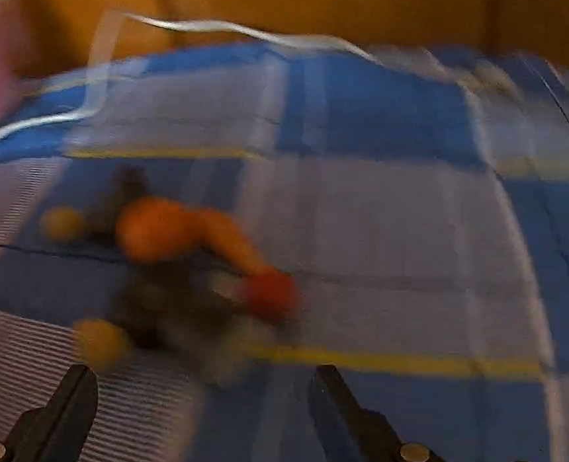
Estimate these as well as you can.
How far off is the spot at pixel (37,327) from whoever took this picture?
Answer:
Depth: 7.6 inches.
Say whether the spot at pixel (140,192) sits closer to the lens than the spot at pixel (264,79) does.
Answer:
yes
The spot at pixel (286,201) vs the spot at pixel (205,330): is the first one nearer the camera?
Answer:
no
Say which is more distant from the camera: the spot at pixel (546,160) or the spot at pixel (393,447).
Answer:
Probably the spot at pixel (546,160).
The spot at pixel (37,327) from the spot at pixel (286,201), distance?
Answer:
Best guess: 6.6 inches.
